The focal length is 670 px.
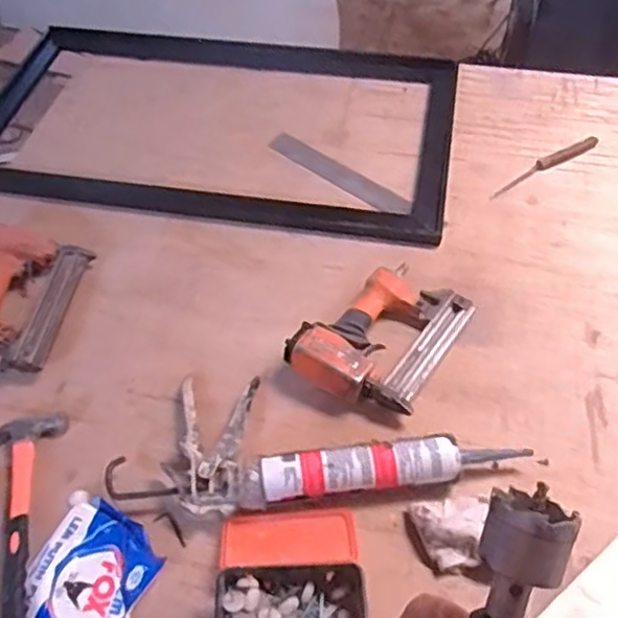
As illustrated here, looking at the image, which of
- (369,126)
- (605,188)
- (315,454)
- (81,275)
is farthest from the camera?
(369,126)

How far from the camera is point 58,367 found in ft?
2.833

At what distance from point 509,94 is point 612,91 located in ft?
0.587

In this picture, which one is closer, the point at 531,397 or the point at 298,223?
the point at 531,397

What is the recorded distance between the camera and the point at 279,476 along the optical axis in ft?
2.370

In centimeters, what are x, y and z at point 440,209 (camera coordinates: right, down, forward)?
(19.9, -15.1, 102.9)

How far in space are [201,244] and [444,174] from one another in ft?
1.310

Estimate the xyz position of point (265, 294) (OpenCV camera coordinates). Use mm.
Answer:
(-63, -21, 951)

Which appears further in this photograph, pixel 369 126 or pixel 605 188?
pixel 369 126

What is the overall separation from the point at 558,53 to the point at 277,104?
48.00 inches

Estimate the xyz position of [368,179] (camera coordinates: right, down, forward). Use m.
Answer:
(0.095, -0.208, 1.083)

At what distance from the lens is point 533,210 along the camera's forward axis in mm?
1035

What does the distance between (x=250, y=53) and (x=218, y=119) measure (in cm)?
20.3

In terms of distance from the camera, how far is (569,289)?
94.4 cm

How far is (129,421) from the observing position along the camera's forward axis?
82.4 cm

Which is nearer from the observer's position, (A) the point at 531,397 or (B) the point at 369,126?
(A) the point at 531,397

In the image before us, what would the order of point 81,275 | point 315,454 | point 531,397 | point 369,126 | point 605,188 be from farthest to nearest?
point 369,126 > point 605,188 > point 81,275 > point 531,397 > point 315,454

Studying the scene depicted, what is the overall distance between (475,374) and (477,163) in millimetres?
391

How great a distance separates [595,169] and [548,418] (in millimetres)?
461

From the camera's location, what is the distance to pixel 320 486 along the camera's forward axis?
0.730 metres

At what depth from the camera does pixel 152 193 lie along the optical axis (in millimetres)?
1076

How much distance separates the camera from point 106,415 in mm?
835

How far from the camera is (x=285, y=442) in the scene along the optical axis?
813mm
